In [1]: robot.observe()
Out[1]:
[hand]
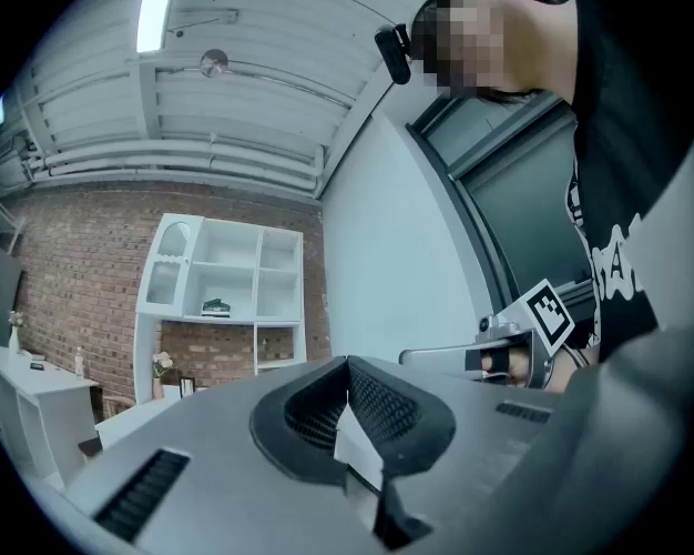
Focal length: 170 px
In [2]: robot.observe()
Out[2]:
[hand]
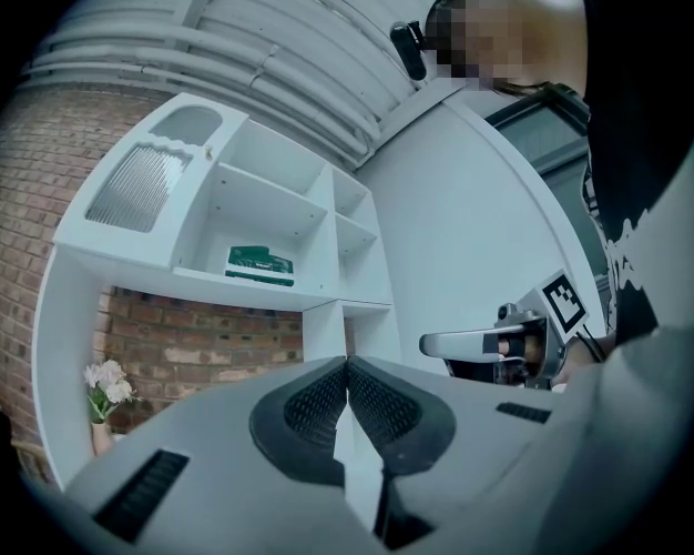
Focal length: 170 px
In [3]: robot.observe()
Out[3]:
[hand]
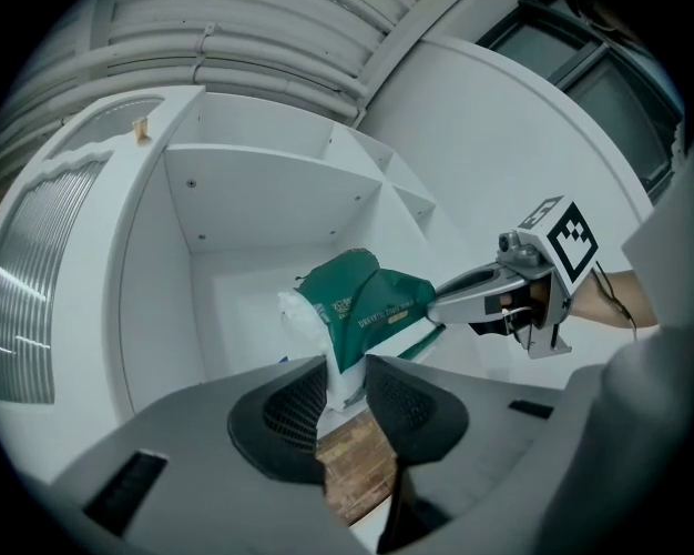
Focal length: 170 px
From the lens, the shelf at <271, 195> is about 26 centimeters away.
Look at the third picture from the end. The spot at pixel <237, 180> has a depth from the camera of 128 centimeters.
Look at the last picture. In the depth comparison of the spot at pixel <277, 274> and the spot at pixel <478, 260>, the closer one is the spot at pixel <277, 274>.
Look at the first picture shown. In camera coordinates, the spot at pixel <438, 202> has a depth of 62 centimeters.
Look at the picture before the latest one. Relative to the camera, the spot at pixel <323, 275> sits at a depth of 53 centimeters.
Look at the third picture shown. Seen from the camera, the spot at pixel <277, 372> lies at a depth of 8 centimeters.
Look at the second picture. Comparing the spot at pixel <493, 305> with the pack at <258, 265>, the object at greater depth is the spot at pixel <493, 305>.
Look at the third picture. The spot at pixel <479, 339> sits 46 centimeters from the camera.
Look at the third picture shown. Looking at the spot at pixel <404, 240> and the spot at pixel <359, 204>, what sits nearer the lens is the spot at pixel <404, 240>.
